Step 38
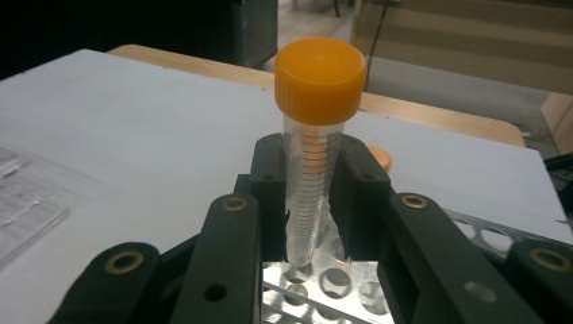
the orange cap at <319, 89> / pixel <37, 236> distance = 32.2 centimeters
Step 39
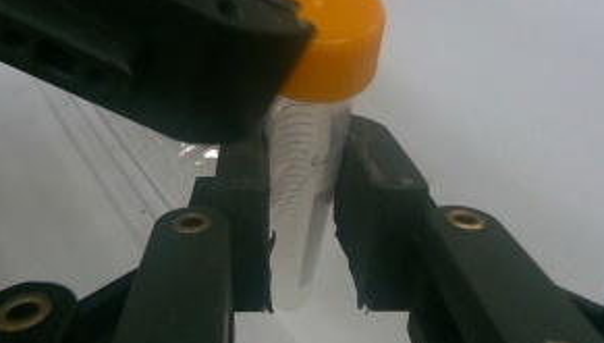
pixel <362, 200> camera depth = 8.4 centimeters
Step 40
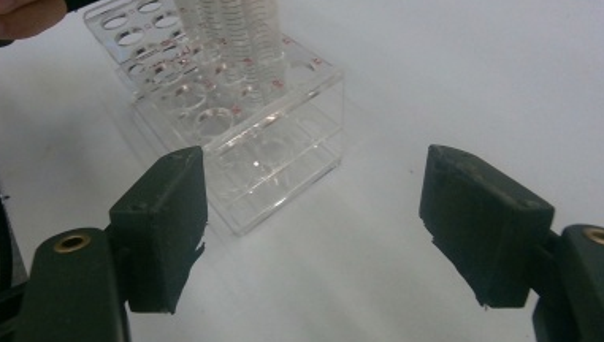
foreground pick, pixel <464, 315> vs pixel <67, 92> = pixel <464, 315>
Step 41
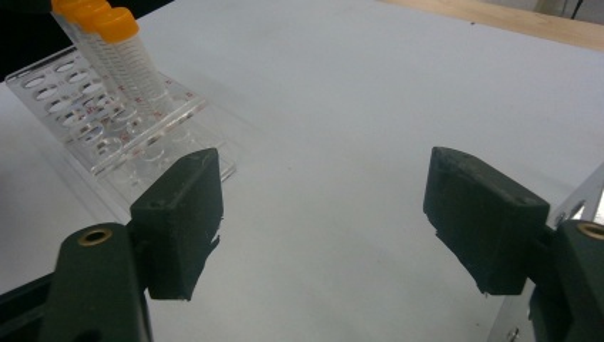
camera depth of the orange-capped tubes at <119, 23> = 16.7 centimeters
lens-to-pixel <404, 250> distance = 19.5 centimeters
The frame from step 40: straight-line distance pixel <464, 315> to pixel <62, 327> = 16.6 centimeters
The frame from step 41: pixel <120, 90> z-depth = 21.4 centimeters
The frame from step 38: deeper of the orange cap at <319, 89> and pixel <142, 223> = pixel <142, 223>
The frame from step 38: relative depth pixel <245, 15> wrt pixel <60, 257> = 132.7 centimeters
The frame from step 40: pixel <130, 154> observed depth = 23.5 centimeters
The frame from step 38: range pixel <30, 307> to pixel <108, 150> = 18.7 centimeters
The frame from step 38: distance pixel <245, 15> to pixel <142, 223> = 155.3 centimeters
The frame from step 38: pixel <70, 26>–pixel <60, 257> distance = 103.4 centimeters
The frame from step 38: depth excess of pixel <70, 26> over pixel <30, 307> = 74.8 centimeters
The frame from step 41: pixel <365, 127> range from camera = 26.6 centimeters
